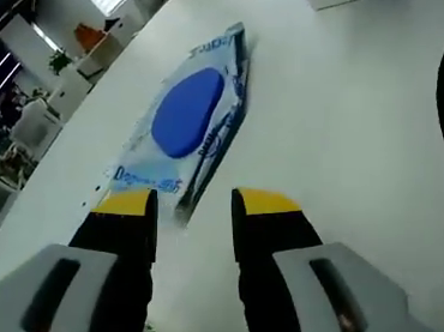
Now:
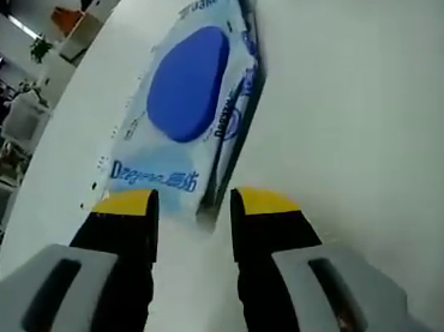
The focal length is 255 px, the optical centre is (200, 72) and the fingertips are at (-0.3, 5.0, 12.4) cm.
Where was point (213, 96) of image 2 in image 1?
[204, 124]
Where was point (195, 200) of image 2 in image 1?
[176, 199]
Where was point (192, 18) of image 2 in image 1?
[198, 58]
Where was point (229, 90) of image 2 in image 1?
[216, 121]
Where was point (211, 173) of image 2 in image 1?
[191, 181]
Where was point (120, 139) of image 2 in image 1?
[127, 150]
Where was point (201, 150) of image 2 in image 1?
[187, 164]
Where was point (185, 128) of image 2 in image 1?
[179, 147]
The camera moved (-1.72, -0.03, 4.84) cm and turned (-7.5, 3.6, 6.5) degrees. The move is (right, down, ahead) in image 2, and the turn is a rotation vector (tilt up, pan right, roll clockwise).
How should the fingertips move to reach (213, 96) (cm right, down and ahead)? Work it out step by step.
In image 1: (204, 124)
Lens distortion: small
With the camera's turn undone = (204, 124) rotated by (7.5, -3.6, -6.5) degrees = (192, 90)
Disparity in x = 192 - 213 = -21 px
Pixels from centre = 192 - 200 = -8 px
Depth = (focal length * move right - pixels from centre * move ahead) / disparity = (255 * (-1.72) - (-8) * 4.84) / (-21) = (-438.6 - (-38.72)) / (-21) = -399.88 / (-21) = 19.0 cm
Right of the camera = (x - centre x) * depth / focal length = (213 - 200) * 19.0 / 255 = 1.0 cm
Down from the camera = (y - centre y) * depth / focal length = (96 - 72) * 19.0 / 255 = 1.8 cm
From the fingertips = (right, down, depth) - fingertips = (1.0, 1.8, 19.0) - (-0.3, 5.0, 12.4) = (1.3, -3.2, 6.6) cm
Would closing now pinch that exact spot? no
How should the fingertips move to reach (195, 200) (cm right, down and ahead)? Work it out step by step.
In image 1: (176, 199)
Lens distortion: too large to triangulate
Depth ≈ 13.8 cm
Right of the camera ≈ -0.2 cm
Down from the camera ≈ 7.6 cm
From the fingertips = (right, down, depth) - fingertips = (-0.2, 7.6, 13.8) - (-0.3, 5.0, 12.4) = (0.1, 2.6, 1.4) cm
Would closing now pinch that exact spot? no
